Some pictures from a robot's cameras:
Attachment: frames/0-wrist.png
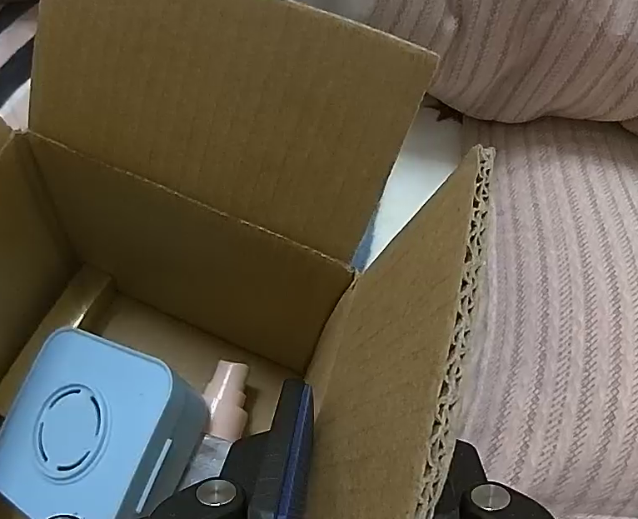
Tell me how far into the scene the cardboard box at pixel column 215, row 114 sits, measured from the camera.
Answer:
14.4 cm
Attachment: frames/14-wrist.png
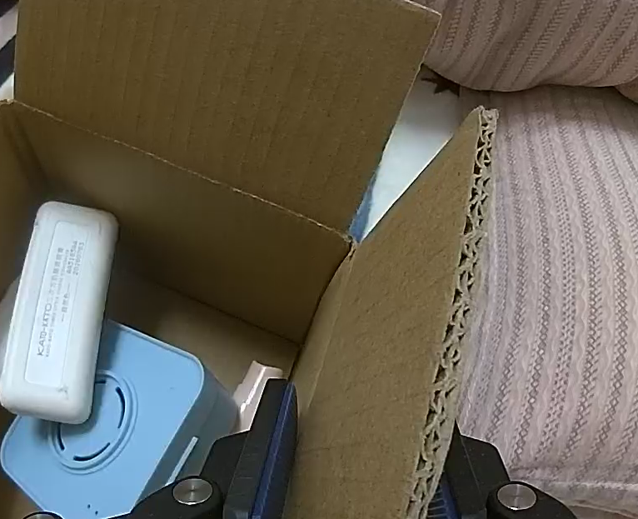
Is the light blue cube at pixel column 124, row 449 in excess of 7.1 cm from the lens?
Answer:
Yes
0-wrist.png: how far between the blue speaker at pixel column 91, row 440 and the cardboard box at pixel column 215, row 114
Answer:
12.8 cm
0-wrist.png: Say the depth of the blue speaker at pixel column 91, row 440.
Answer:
17.4 cm
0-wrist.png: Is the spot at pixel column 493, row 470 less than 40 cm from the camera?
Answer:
Yes
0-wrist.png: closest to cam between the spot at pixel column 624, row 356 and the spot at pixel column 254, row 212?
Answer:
The spot at pixel column 254, row 212
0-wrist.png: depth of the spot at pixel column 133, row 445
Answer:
17.2 cm
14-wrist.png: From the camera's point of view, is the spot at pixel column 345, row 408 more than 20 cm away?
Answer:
No
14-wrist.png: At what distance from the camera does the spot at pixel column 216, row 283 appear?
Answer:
22.0 cm
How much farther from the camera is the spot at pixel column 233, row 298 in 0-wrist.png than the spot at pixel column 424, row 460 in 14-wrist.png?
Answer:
13.9 cm
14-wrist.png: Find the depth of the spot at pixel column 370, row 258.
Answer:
13.3 cm
